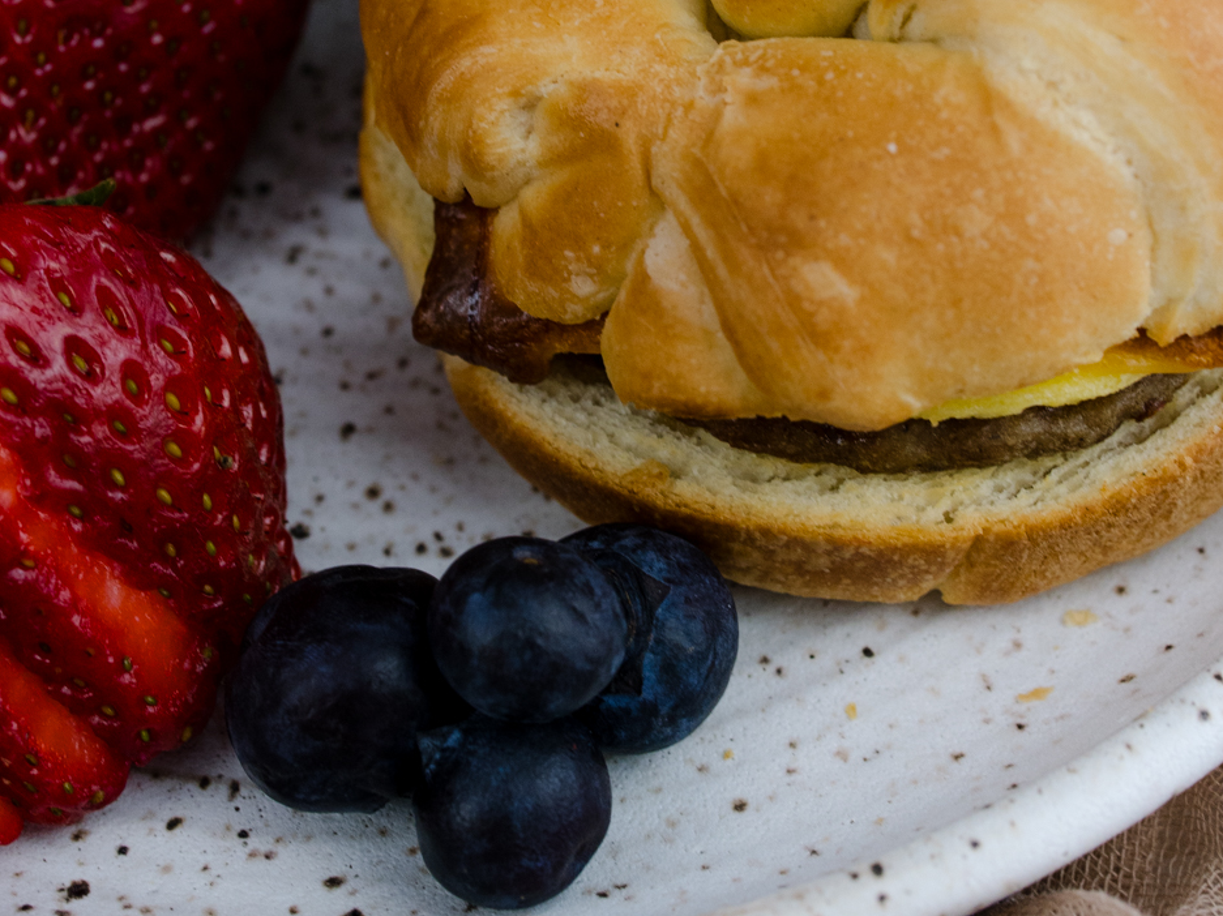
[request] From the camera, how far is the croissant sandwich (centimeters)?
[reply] Roughly 26.9 cm
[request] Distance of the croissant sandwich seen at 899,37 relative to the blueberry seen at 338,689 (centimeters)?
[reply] Roughly 7.6 cm
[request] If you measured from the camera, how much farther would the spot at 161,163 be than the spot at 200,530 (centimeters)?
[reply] Roughly 4.6 cm
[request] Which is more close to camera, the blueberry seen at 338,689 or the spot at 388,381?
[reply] The blueberry seen at 338,689
